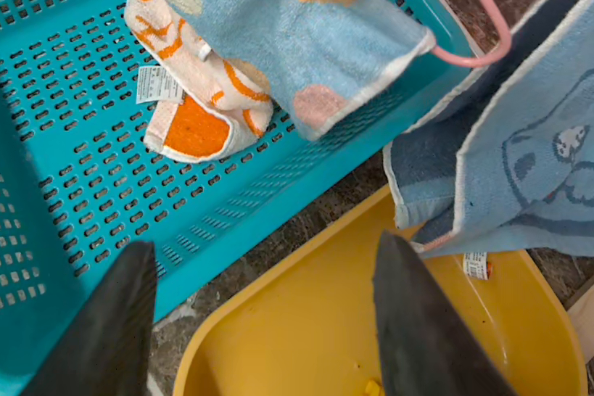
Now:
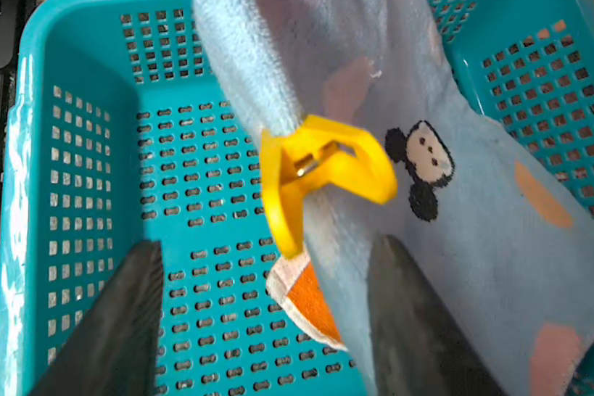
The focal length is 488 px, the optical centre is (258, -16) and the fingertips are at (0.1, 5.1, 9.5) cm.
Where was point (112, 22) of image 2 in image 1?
out of view
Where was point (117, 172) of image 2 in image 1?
out of view
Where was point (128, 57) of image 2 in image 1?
out of view
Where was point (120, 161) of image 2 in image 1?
out of view
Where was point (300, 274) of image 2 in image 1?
[171, 123]
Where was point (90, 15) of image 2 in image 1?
out of view
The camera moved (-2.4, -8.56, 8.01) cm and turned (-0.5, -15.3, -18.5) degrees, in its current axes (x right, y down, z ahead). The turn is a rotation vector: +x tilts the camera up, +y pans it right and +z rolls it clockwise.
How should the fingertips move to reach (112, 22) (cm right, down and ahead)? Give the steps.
Same point in image 1: out of view, so can't triangulate
Depth by eye ≈ 29.1 cm
Right of the camera ≈ -8.7 cm
Down from the camera ≈ 2.1 cm
Offset = (right, down, depth) - fingertips = (-8.7, 2.1, 29.1) - (0.1, 5.1, 9.5) = (-8.8, -3.0, 19.6) cm
Would closing now pinch that exact spot? no
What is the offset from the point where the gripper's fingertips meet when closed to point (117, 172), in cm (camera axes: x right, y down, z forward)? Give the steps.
Same point in image 1: out of view, so can't triangulate
Depth by eye ≈ 31.8 cm
Right of the camera ≈ -9.2 cm
Down from the camera ≈ 11.4 cm
Offset = (right, down, depth) - fingertips = (-9.2, 11.4, 31.8) - (0.1, 5.1, 9.5) = (-9.3, 6.3, 22.3) cm
Would closing now pinch that exact spot? no
